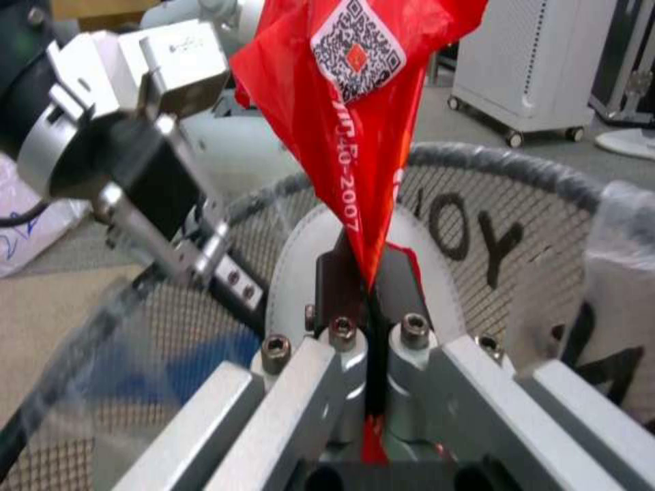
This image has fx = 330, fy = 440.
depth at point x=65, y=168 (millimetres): 137
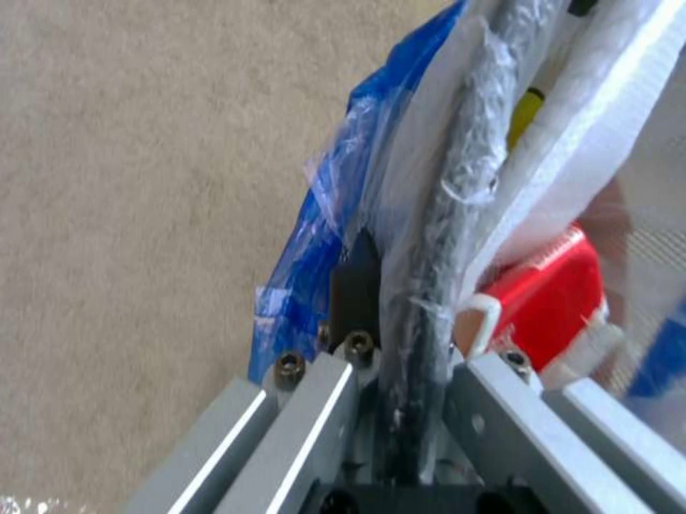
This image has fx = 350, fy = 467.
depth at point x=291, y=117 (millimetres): 491
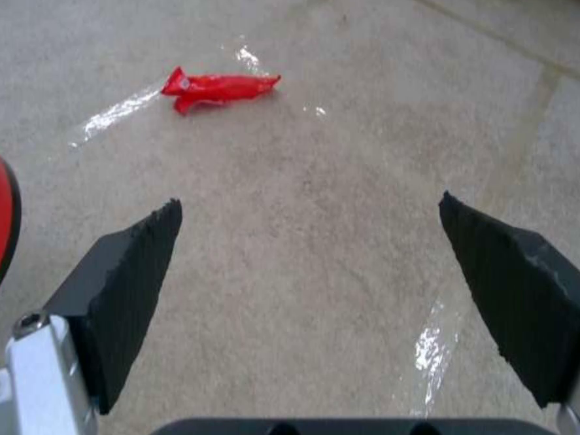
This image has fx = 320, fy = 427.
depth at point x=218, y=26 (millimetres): 794
